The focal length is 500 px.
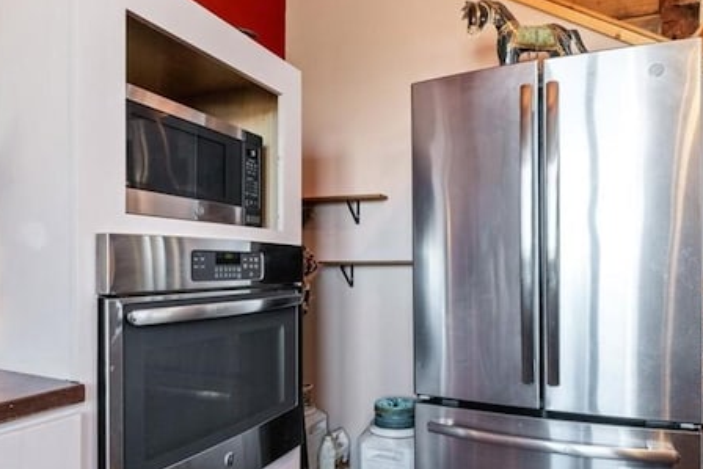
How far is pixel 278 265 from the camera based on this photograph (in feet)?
5.40

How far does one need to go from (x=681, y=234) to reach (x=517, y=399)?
655mm

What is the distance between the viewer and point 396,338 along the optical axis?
8.07 feet

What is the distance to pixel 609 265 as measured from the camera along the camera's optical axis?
55.3 inches

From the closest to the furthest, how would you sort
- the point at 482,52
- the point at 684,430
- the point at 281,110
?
the point at 684,430, the point at 281,110, the point at 482,52

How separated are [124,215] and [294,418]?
3.07 feet

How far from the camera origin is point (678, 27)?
2.26 m

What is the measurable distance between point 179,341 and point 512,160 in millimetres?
1081

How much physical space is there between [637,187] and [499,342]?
1.95 feet

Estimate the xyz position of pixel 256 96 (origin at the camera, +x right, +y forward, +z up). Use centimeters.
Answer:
(-33, 183, 48)

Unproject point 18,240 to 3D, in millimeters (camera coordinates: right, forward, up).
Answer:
(-742, 1144, -17)

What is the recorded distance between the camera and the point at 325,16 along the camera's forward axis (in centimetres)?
274

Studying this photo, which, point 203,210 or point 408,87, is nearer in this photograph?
point 203,210

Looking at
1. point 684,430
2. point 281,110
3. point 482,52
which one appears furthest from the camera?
point 482,52

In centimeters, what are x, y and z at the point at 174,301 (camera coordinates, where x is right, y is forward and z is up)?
(-42, 122, -17)

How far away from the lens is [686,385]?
1324 mm

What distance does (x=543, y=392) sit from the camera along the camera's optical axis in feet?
4.76

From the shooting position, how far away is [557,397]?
143 centimetres

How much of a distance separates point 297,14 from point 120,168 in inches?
78.0

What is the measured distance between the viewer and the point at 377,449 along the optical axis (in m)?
2.06

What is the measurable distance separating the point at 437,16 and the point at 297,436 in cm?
198

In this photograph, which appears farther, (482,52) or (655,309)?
(482,52)

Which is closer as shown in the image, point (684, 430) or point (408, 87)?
point (684, 430)
